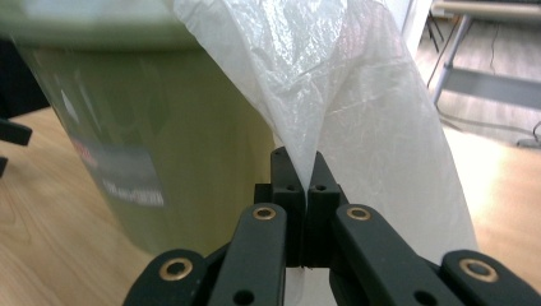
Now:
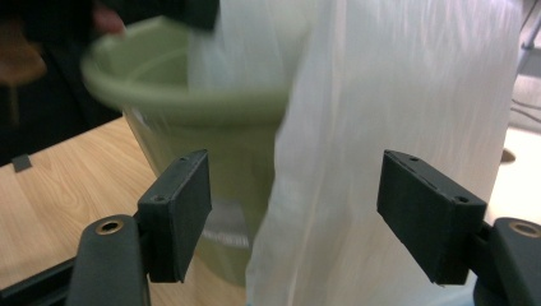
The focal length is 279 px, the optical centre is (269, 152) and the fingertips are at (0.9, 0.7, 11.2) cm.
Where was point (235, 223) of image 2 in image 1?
[148, 177]
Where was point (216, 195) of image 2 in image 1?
[118, 141]
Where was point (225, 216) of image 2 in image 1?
[136, 168]
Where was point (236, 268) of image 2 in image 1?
[157, 237]
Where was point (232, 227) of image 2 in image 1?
[145, 182]
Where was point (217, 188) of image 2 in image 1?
[120, 132]
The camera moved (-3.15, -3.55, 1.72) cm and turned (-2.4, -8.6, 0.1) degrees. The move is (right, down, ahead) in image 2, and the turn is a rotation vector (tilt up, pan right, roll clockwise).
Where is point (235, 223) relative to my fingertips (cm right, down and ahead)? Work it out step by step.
In image 1: (148, 177)
Lens distortion: small
Without the rotation = (148, 177) rotated by (2.4, 8.6, -0.1) degrees = (195, 164)
Parallax in y = 164 − 223 = -59 px
Pixels from centre = 164 − 152 = 12 px
Depth = (focal length × move down − pixels from centre × move ahead) ÷ parallax = (279 × (-3.55) − 12 × 1.72) ÷ (-59) = (-990.45 − 20.64) ÷ (-59) = -1011.09 ÷ (-59) = 17.1 cm
Right of the camera = (x − centre x) × depth ÷ focal length = (235 − 269) × 17.1 ÷ 279 = -2.1 cm
Down from the camera = (y − centre y) × depth ÷ focal length = (223 − 152) × 17.1 ÷ 279 = 4.4 cm
Offset = (right, down, depth) − fingertips = (-2.1, 4.4, 17.1) − (0.9, 0.7, 11.2) = (-3.0, 3.7, 5.9) cm
Would the fingertips close on that exact spot? no
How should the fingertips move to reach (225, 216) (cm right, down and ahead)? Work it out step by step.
In image 1: (136, 168)
Lens distortion: small
Without the rotation = (136, 168) rotated by (2.4, 8.6, -0.1) degrees = (184, 156)
Parallax in y = 156 − 216 = -60 px
Pixels from centre = 156 − 152 = 4 px
Depth = (focal length × move down − pixels from centre × move ahead) ÷ parallax = (279 × (-3.55) − 4 × 1.72) ÷ (-60) = (-990.45 − 6.88) ÷ (-60) = -997.33 ÷ (-60) = 16.6 cm
Right of the camera = (x − centre x) × depth ÷ focal length = (225 − 269) × 16.6 ÷ 279 = -2.6 cm
Down from the camera = (y − centre y) × depth ÷ focal length = (216 − 152) × 16.6 ÷ 279 = 3.8 cm
Offset = (right, down, depth) − fingertips = (-2.6, 3.8, 16.6) − (0.9, 0.7, 11.2) = (-3.5, 3.1, 5.4) cm
Would the fingertips close on that exact spot? no
